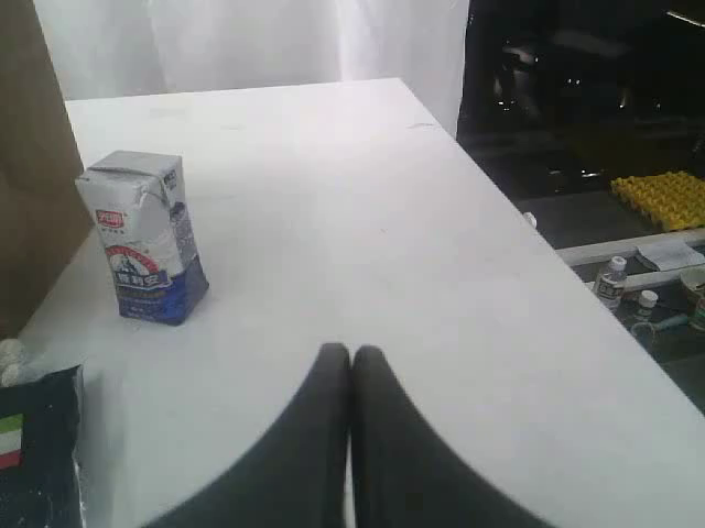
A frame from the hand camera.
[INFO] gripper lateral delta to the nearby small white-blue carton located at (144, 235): 11.7 centimeters to the left
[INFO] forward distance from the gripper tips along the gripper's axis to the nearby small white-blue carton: 19.6 centimeters
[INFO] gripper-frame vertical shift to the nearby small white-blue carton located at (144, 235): 3.6 centimeters down
